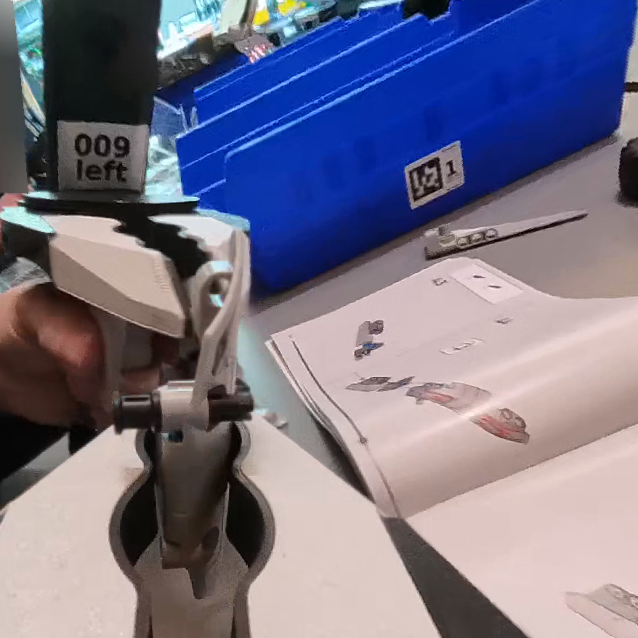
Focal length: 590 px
<question>Ranking point (450, 144) and point (12, 342) by distance from the camera, which comes out farther?</question>
<answer>Point (450, 144)</answer>
<question>Ranking point (341, 117) and point (442, 354) by distance from the camera, which comes out farther?</question>
<answer>Point (341, 117)</answer>
<question>Ranking point (610, 368) and point (413, 309) by distance from the camera, which comes out farther?</question>
<answer>Point (413, 309)</answer>
<question>Point (1, 492) is how far from the camera in cm?</question>
<answer>31.6 centimeters</answer>
<question>How far does point (413, 309) sit from point (610, 368) in cm?</question>
<answer>13.8 centimeters</answer>
